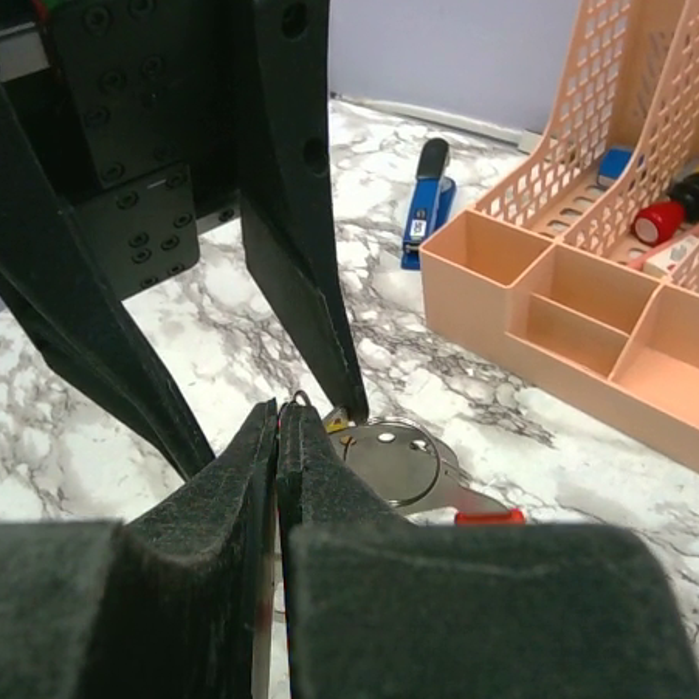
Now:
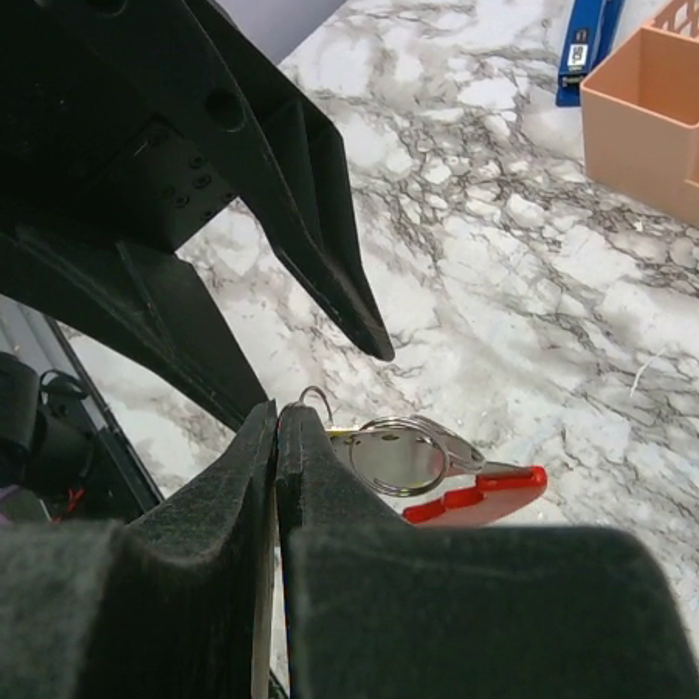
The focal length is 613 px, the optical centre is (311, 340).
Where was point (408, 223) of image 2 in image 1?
[268, 359]
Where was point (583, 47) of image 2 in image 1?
[422, 222]
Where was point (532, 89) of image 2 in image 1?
[381, 253]
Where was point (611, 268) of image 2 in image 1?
[448, 407]
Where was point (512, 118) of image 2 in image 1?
[364, 275]
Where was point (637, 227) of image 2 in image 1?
[469, 372]
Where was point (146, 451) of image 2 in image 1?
out of view
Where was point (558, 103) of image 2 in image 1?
[403, 266]
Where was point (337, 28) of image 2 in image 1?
hidden
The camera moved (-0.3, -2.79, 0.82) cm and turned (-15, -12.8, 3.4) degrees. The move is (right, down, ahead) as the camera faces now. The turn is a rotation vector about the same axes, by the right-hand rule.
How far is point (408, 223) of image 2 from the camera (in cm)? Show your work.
Match in image 1: (268, 359)
Lens distortion: small
Without the rotation = (268, 359) rotated by (15, 12.8, -3.4) degrees = (403, 193)
Disparity in y = 193 - 223 = -30 px
Pixels from centre = 193 - 340 = -147 px
Depth = (focal length · move down - pixels from centre · move ahead) / disparity = (613 · (-2.79) - (-147) · 0.82) / (-30) = (-1710.27 - (-120.54)) / (-30) = -1589.73 / (-30) = 53.0 cm
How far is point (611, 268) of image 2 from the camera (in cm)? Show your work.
Match in image 1: (448, 407)
Lens distortion: small
Without the rotation = (448, 407) rotated by (15, 12.8, -3.4) degrees = (604, 230)
Disparity in y = 230 - 268 = -38 px
Pixels from centre = 230 - 340 = -110 px
Depth = (focal length · move down - pixels from centre · move ahead) / disparity = (613 · (-2.79) - (-110) · 0.82) / (-38) = (-1710.27 - (-90.2)) / (-38) = -1620.07 / (-38) = 42.6 cm
